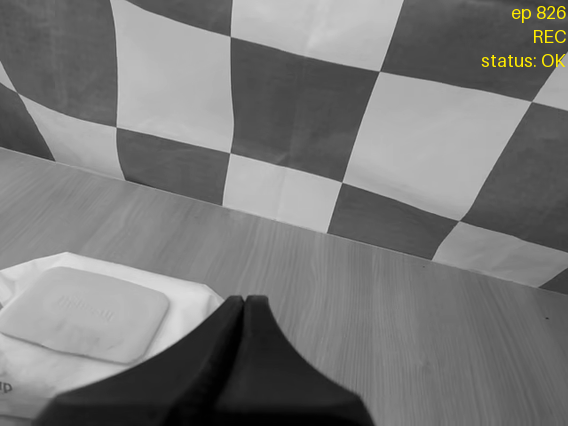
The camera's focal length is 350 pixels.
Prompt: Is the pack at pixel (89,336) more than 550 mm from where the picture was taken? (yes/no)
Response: No.

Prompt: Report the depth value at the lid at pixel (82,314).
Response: The lid at pixel (82,314) has a depth from the camera of 261 mm.

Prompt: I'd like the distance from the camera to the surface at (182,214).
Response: The scene depth at the surface at (182,214) is 466 mm.

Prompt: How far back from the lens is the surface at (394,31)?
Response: The scene depth at the surface at (394,31) is 315 mm.

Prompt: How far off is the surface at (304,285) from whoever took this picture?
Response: In this image, the depth of the surface at (304,285) is roughly 414 mm.

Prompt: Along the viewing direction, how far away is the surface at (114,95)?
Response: In camera coordinates, the surface at (114,95) has a depth of 433 mm.

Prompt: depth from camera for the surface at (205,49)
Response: The camera is separated from the surface at (205,49) by 367 mm.

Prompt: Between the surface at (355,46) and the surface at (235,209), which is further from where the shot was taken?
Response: When the surface at (235,209) and the surface at (355,46) are compared by camera distance, the farther is the surface at (235,209).

